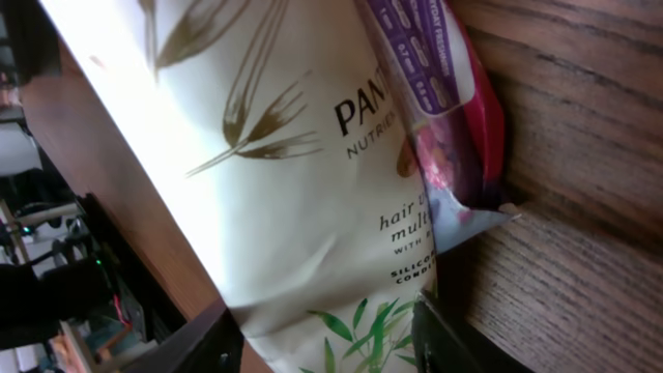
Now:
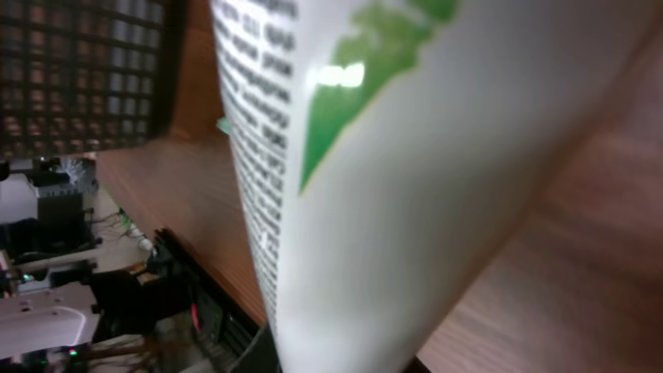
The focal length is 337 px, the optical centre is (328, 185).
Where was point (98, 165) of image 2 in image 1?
[28, 113]
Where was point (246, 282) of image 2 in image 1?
[169, 272]
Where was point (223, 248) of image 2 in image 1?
[141, 225]
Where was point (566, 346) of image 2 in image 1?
out of view
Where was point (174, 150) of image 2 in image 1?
[74, 91]
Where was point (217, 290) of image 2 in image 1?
[142, 279]
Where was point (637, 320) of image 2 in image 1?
out of view
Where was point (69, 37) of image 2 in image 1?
out of view
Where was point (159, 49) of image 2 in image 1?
out of view
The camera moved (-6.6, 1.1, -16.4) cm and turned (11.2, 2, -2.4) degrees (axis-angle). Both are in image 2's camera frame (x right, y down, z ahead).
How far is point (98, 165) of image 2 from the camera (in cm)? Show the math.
Match in image 1: (28, 113)
Lens distortion: small
Corrected for the turn = (28, 113) rotated by (-11.2, -2, 2.4) degrees = (17, 166)
Disparity in x = 17 - 98 = -81 px
Pixels from centre = 17 - 328 = -311 px
Depth = (focal length * move right - pixels from centre * move ahead) / disparity = (337 * (-6.6) - (-311) * (-16.4)) / (-81) = (-2224.2 - 5100.4) / (-81) = -7324.6 / (-81) = 90.4 cm
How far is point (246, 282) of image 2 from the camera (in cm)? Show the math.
Match in image 1: (169, 272)
Lens distortion: small
Corrected for the turn = (169, 272) rotated by (-11.2, -2, 2.4) degrees = (137, 341)
Disparity in x = 137 - 246 = -109 px
Pixels from centre = 137 - 328 = -191 px
Depth = (focal length * move right - pixels from centre * move ahead) / disparity = (337 * (-6.6) - (-191) * (-16.4)) / (-109) = (-2224.2 - 3132.4) / (-109) = -5356.6 / (-109) = 49.1 cm
